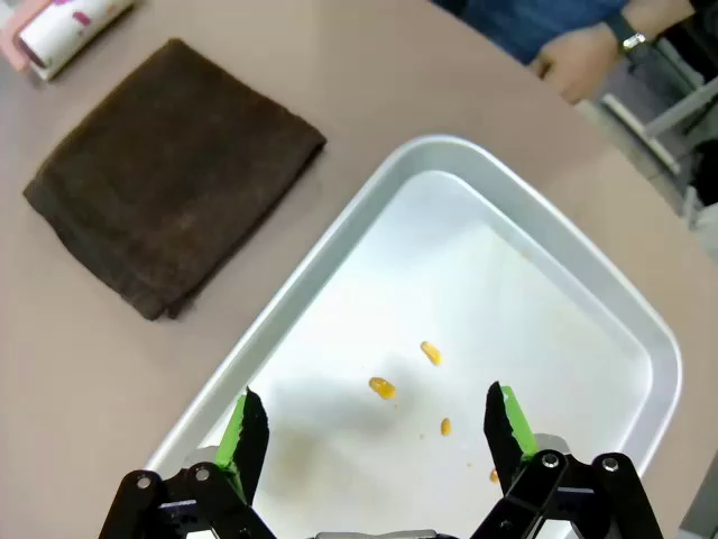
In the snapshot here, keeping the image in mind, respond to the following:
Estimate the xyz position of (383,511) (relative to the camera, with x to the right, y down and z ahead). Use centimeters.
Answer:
(1.5, 15.1, 23.5)

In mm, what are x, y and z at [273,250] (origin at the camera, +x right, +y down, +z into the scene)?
(-54, -17, 255)

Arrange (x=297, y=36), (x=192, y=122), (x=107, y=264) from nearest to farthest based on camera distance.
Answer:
(x=107, y=264) < (x=192, y=122) < (x=297, y=36)

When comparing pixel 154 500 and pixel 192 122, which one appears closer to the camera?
pixel 154 500

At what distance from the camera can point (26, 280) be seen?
226 millimetres

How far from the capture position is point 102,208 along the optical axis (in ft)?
0.76

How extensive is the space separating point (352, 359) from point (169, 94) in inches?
8.77

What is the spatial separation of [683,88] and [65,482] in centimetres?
233.5

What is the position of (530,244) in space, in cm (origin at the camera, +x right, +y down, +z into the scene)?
(12.4, -2.4, 28.0)

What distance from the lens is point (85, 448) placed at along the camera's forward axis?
0.705ft

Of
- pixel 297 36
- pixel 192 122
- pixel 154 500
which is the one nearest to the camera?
pixel 154 500

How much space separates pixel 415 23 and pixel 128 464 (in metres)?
0.41

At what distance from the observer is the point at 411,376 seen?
0.25 m

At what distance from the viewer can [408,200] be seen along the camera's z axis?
27.0 centimetres

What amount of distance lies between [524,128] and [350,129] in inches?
5.66

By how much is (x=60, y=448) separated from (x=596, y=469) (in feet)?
1.00

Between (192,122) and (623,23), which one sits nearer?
(192,122)

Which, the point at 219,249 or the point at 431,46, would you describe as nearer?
the point at 219,249

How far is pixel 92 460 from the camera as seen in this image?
0.21m

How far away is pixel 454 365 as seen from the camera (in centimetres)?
25.7

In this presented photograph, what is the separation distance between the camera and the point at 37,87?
24.9 cm

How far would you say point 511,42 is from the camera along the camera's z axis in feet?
1.40

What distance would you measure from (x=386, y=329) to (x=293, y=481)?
0.369 ft
